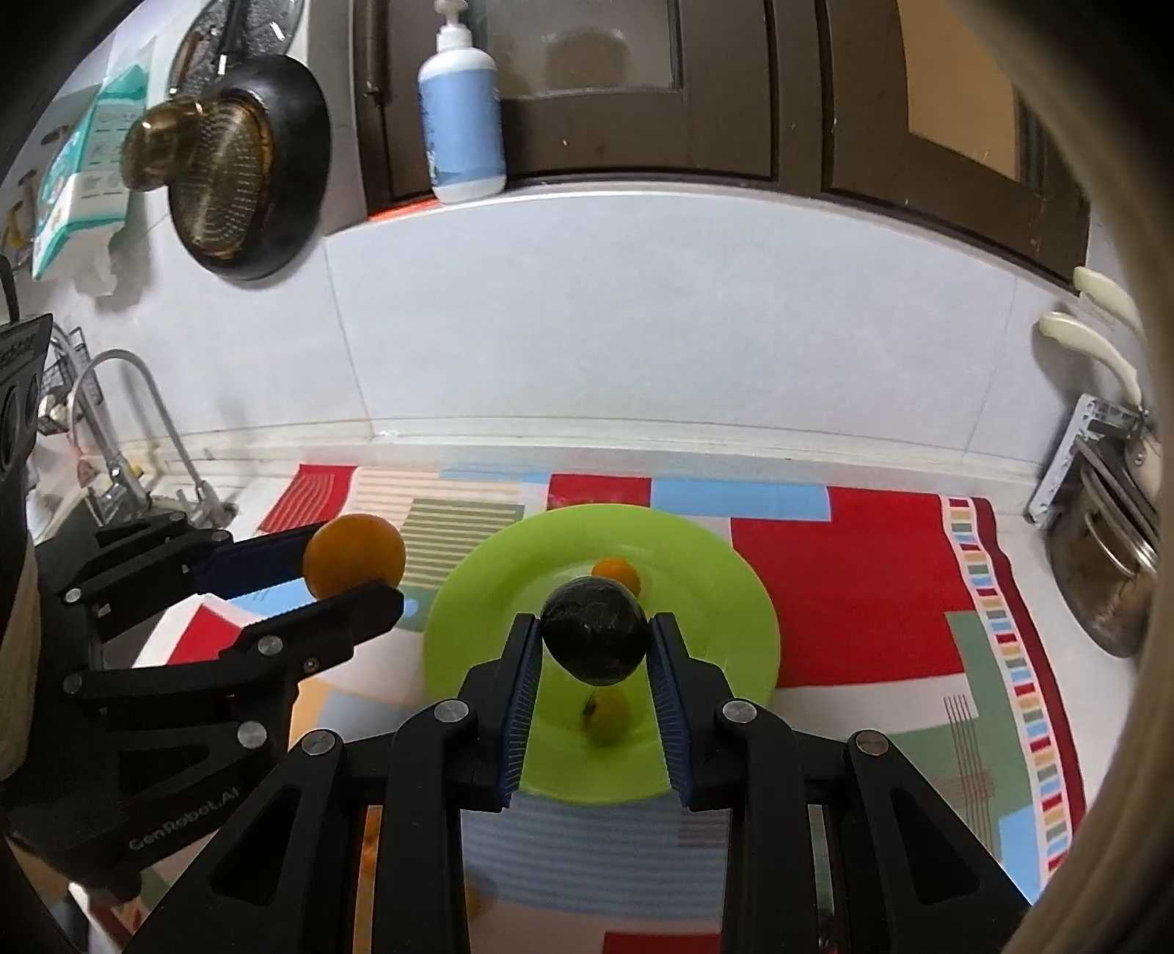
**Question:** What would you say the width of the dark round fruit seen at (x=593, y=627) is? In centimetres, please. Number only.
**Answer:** 2.8

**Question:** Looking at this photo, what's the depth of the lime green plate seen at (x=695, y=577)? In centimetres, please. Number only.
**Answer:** 29.7

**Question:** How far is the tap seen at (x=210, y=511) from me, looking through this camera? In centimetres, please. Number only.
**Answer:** 37.9

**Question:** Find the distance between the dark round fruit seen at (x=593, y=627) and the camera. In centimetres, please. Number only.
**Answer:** 10.6

